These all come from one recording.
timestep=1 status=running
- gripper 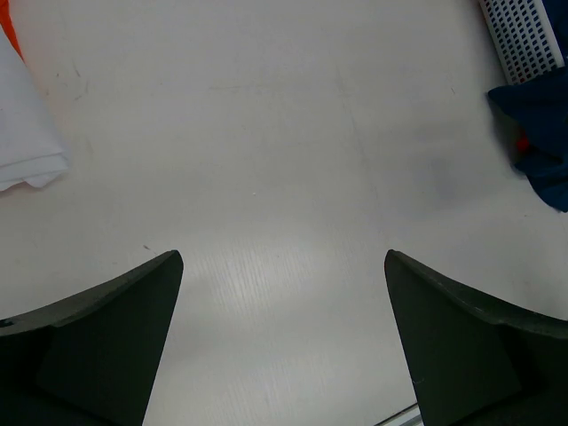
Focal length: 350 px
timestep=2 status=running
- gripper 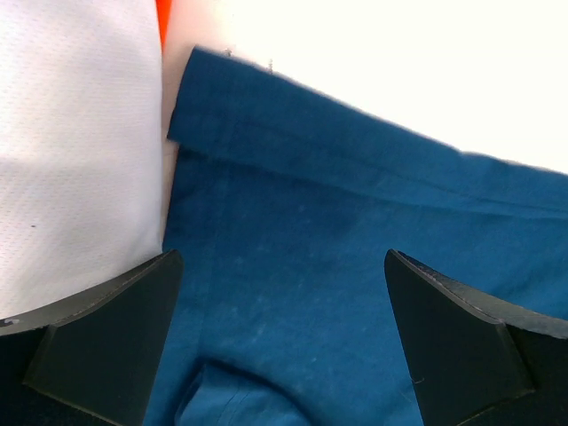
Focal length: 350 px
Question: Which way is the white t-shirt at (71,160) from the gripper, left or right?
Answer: Left

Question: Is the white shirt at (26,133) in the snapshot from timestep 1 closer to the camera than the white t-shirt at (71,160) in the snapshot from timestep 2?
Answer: No

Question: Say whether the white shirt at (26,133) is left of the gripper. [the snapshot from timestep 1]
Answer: Yes

